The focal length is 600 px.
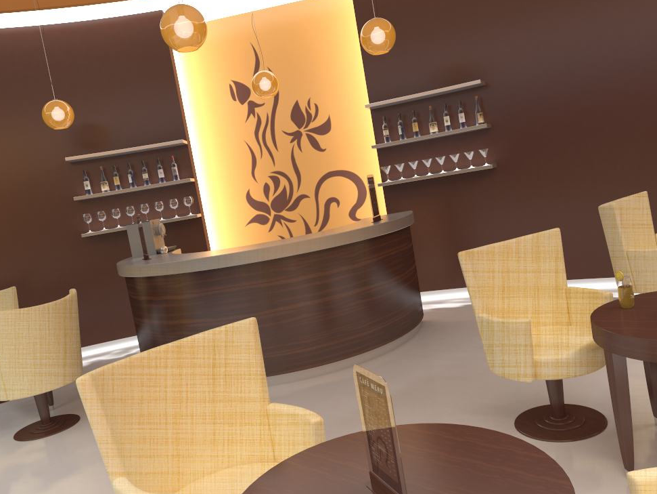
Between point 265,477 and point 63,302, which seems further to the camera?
point 63,302

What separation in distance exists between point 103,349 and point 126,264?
2473 millimetres

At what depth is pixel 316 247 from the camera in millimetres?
4655

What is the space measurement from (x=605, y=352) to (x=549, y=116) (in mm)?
4036

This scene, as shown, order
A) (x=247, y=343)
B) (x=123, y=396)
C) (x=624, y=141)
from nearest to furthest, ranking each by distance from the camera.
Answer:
1. (x=123, y=396)
2. (x=247, y=343)
3. (x=624, y=141)

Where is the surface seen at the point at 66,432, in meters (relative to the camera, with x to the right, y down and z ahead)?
(-1.96, 1.38, 4.49)

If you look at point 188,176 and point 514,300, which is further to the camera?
point 188,176

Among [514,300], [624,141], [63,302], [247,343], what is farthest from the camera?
[624,141]

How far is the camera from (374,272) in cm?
500

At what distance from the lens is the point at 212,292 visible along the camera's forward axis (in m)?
4.69

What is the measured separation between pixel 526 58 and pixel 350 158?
246cm

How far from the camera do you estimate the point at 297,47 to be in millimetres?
7552

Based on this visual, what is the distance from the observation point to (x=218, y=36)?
302 inches

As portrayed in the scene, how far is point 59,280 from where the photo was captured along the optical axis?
6.97 m

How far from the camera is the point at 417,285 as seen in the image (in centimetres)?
566

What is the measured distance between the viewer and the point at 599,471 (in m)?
2.72

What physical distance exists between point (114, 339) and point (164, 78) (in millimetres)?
3138

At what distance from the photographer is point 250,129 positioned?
7.77 meters

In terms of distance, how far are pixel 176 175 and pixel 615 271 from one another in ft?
15.6

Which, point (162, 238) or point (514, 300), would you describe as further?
point (162, 238)

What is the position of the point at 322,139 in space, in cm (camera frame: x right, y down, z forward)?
(-8, -137, 765)

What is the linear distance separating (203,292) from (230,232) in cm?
333

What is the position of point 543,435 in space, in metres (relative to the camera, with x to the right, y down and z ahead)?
(1.13, 0.98, 3.14)
